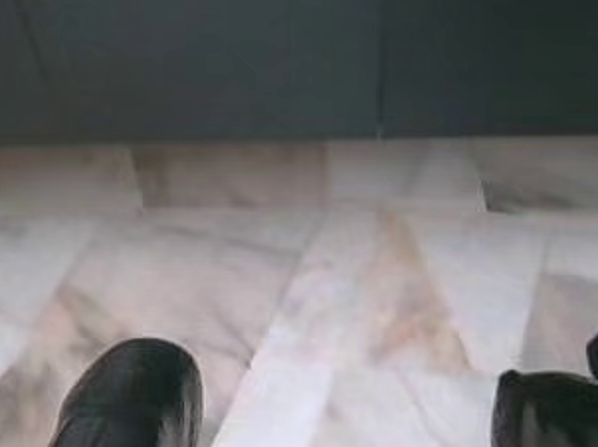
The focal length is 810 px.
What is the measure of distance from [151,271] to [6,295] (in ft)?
0.693

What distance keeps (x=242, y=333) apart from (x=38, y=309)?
299 mm

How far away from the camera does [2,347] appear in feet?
3.528

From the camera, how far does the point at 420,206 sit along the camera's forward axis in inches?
47.32

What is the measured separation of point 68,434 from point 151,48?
34.28 inches

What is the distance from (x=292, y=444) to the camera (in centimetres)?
94.0

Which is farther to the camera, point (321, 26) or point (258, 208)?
point (258, 208)

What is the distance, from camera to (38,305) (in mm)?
1124

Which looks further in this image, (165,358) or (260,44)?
(260,44)

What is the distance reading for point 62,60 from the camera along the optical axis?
92.2 cm

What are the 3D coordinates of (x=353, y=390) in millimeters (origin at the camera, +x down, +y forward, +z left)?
(209, 985, -66)

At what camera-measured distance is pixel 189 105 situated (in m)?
0.955

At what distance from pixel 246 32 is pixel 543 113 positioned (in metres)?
0.346

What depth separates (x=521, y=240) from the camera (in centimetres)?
113.9

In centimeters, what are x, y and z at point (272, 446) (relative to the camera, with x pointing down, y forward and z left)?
(26.7, 94.0, 3.3)

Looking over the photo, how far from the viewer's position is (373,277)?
111.3 centimetres

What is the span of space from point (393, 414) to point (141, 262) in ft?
1.442

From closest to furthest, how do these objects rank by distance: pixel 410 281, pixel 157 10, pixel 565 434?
pixel 565 434, pixel 157 10, pixel 410 281

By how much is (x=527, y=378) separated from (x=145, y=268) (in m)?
1.096

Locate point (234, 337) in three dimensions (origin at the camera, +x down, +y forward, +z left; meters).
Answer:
(0.153, 1.058, 0.087)

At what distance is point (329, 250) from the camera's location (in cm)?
115.6

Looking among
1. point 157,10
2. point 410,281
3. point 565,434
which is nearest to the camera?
point 565,434

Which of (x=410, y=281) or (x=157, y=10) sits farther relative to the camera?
(x=410, y=281)
